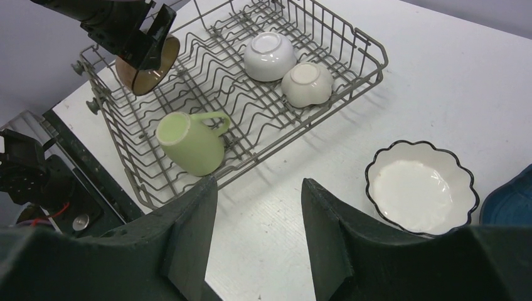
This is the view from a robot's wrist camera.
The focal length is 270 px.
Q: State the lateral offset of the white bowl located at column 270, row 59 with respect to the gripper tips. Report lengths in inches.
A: right by 0.7
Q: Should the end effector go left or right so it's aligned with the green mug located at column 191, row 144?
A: left
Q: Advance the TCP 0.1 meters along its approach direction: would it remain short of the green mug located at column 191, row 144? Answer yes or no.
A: yes
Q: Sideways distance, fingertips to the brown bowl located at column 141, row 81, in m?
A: left by 0.211
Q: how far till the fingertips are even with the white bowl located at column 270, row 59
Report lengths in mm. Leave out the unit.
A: 383
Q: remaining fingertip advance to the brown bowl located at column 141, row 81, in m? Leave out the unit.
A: 0.315
